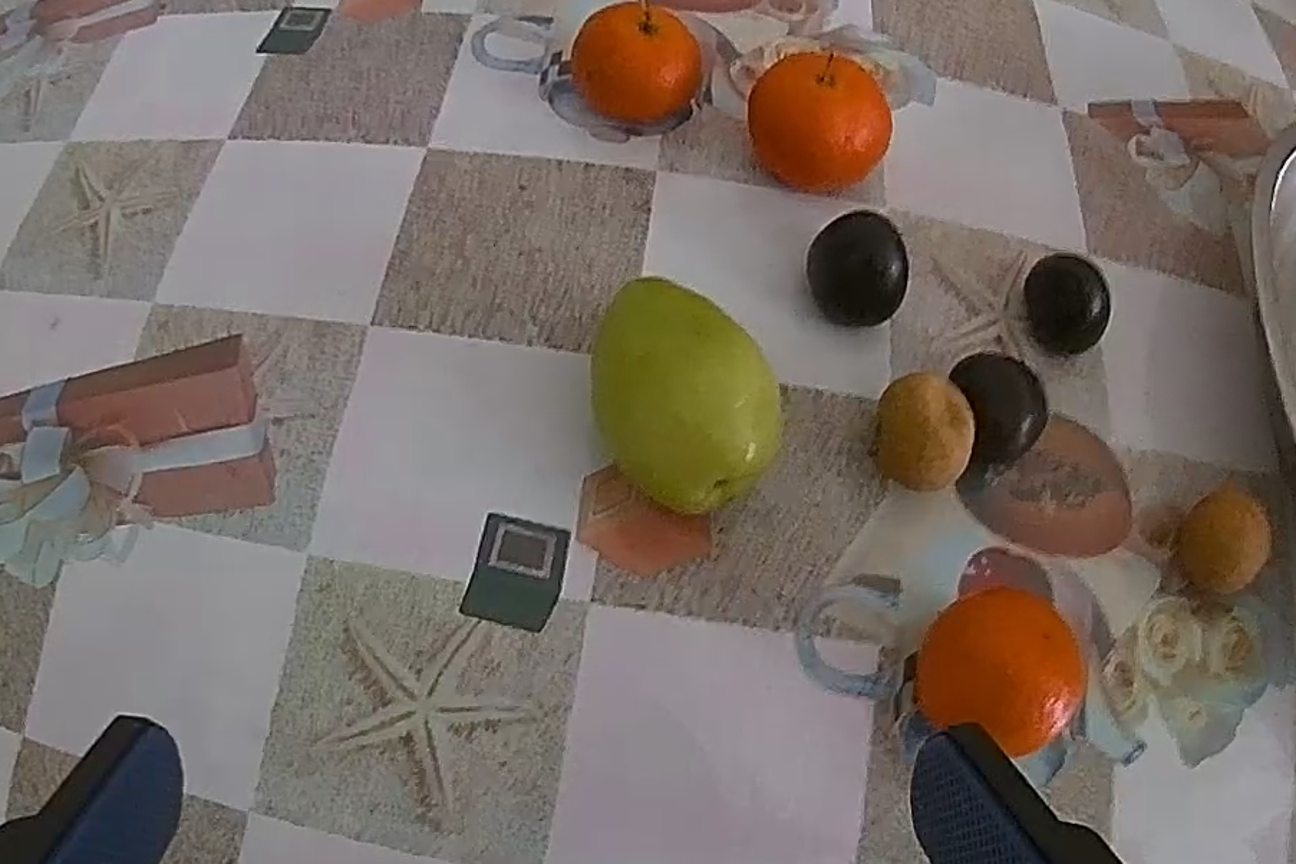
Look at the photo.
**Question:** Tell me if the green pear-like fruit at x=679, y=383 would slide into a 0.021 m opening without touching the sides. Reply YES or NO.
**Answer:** NO

